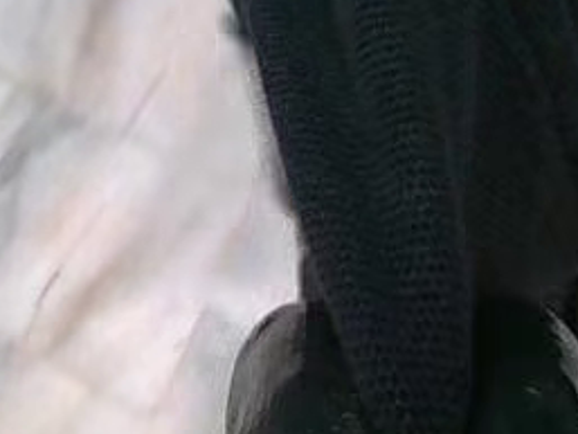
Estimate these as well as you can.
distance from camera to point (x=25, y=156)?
around 111.2 cm
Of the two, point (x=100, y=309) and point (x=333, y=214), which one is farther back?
point (x=100, y=309)
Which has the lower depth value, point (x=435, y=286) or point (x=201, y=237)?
point (x=435, y=286)
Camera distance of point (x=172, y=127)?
around 104.6 cm
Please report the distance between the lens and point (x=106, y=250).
around 103.3 cm
